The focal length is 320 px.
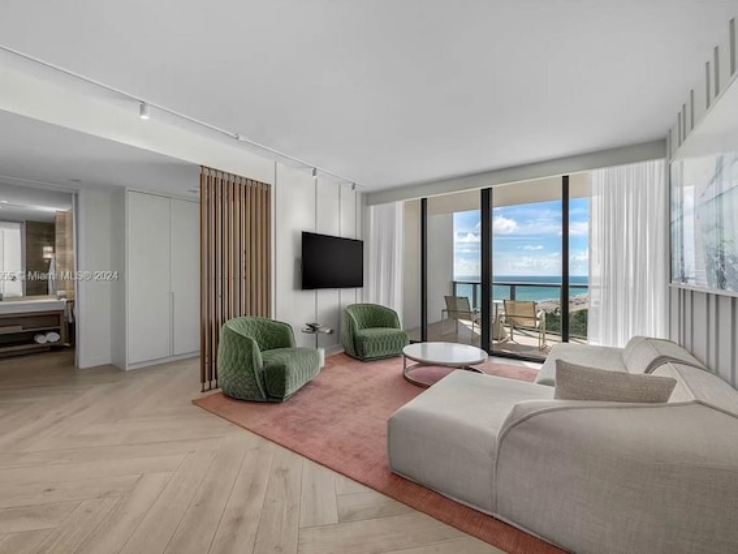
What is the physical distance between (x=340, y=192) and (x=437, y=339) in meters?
3.02

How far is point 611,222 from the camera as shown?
3.62m

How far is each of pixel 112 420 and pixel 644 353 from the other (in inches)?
168

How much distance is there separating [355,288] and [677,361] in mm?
4180

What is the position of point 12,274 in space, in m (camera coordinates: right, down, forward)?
(-5.70, -0.04, 5.23)

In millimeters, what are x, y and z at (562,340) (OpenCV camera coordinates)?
(2454, 804, 4013)

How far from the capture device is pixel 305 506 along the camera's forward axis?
1708 millimetres

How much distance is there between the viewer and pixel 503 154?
3722 millimetres

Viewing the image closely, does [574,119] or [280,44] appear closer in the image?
[280,44]

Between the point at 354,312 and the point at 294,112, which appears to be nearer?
the point at 294,112

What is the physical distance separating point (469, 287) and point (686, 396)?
4.33 m

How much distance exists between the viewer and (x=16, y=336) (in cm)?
475

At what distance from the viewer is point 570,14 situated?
64.9 inches

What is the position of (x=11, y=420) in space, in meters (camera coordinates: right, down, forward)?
(-2.94, 1.18, 2.69)

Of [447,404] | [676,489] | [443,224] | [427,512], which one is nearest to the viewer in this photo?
[676,489]

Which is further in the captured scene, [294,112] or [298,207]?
[298,207]

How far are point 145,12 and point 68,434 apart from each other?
9.51ft

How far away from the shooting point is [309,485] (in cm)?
187

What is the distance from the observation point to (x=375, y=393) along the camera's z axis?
325cm

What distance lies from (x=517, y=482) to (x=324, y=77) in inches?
105

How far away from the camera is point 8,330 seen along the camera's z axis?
15.1ft

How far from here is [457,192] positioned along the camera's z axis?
4769 millimetres

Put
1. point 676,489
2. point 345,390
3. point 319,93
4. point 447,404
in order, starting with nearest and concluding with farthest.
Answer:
point 676,489
point 447,404
point 319,93
point 345,390
